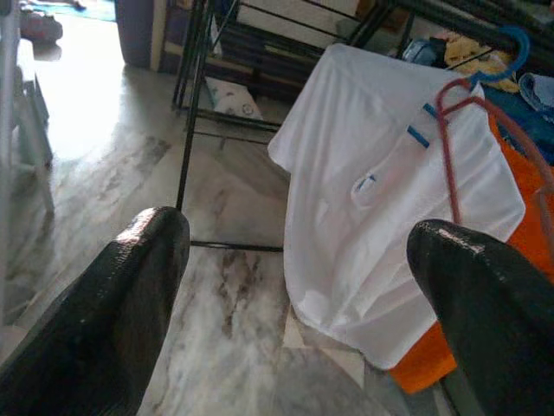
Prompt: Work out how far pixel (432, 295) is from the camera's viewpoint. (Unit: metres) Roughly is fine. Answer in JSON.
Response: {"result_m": 0.09}

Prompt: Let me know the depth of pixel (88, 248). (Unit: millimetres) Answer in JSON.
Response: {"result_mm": 964}

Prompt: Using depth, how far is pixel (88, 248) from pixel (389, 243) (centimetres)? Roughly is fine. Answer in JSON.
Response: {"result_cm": 80}

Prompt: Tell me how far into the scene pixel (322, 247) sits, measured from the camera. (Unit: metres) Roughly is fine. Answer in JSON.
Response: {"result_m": 0.71}

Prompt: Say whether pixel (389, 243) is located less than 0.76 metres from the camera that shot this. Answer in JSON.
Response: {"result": true}

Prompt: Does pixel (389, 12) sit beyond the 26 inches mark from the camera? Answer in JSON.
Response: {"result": true}

